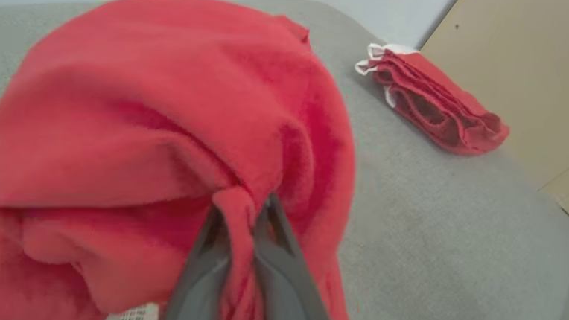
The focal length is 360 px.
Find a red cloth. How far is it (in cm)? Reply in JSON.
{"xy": [444, 111], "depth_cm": 32.7}
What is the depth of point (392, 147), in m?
0.359
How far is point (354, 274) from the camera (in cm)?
24.4
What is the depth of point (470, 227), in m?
0.336
